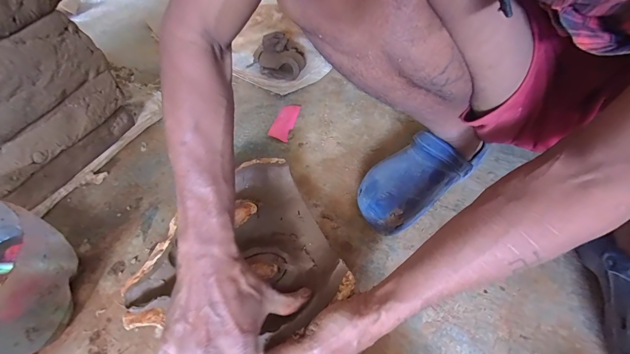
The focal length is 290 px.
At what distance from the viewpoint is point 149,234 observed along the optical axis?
1.587 ft

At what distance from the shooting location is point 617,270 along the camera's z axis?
34.3 cm

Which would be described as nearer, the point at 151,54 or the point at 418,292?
the point at 418,292

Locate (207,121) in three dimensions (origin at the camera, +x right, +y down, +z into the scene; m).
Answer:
(-0.111, -0.058, 0.305)

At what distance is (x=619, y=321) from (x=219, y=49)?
1.770 ft

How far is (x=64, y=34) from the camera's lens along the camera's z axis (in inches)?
18.41

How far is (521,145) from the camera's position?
42.3 cm

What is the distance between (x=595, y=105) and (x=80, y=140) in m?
0.774

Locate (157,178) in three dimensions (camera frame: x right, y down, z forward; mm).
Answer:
(-299, 3, 557)

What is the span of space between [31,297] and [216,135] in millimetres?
280

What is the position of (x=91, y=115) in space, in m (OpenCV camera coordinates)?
(-0.411, -0.113, 0.538)

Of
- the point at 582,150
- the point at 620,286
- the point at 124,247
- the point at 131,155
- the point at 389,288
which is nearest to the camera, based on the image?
the point at 582,150

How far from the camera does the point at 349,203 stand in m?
0.496

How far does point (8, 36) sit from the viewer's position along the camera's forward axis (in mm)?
405

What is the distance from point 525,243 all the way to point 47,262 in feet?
1.718

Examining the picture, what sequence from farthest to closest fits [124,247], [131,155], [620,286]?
[131,155]
[124,247]
[620,286]

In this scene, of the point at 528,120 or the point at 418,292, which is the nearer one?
the point at 418,292

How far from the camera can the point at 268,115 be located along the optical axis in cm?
65.5

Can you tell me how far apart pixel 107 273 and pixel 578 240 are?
0.579 m

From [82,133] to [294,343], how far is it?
532mm

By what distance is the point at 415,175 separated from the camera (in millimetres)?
438

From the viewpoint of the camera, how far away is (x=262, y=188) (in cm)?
46.4

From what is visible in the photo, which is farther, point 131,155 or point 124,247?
point 131,155
